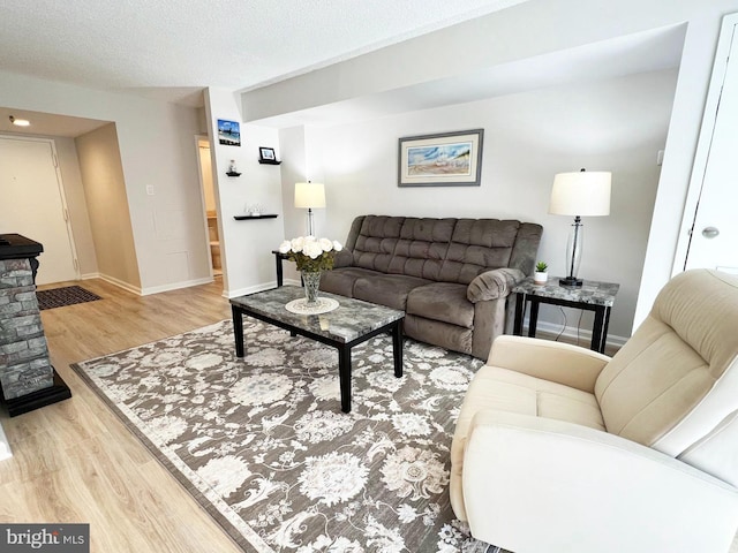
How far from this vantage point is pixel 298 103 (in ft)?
11.7

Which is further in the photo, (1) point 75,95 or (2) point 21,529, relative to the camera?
(1) point 75,95

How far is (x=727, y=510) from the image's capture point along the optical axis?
0.89 metres

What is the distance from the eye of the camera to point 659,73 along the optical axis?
2449 millimetres

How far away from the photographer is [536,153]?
9.89ft

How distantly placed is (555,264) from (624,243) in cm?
51

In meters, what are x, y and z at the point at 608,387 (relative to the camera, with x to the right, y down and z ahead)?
(0.90, 0.42, 1.35)

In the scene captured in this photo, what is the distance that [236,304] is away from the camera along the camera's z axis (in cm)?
256

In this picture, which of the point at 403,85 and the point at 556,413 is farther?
the point at 403,85

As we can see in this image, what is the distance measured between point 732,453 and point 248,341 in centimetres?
289

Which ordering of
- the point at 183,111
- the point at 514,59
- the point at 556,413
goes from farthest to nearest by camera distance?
the point at 183,111
the point at 514,59
the point at 556,413

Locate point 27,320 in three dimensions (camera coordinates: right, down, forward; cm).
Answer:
(-193, 25, 202)

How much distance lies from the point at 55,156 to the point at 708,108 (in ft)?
22.6

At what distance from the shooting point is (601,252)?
2855 mm

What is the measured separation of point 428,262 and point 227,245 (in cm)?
242

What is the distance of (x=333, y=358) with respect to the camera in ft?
8.87

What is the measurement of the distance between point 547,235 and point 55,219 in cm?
633

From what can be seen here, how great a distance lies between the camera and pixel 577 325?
3061mm

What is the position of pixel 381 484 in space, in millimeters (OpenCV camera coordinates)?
(52, 896, 1543)

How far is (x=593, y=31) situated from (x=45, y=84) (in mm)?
4798

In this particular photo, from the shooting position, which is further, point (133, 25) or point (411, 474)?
point (133, 25)

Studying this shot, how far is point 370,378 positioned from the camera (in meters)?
2.43

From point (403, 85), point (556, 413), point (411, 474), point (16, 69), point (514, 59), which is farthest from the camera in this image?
point (16, 69)
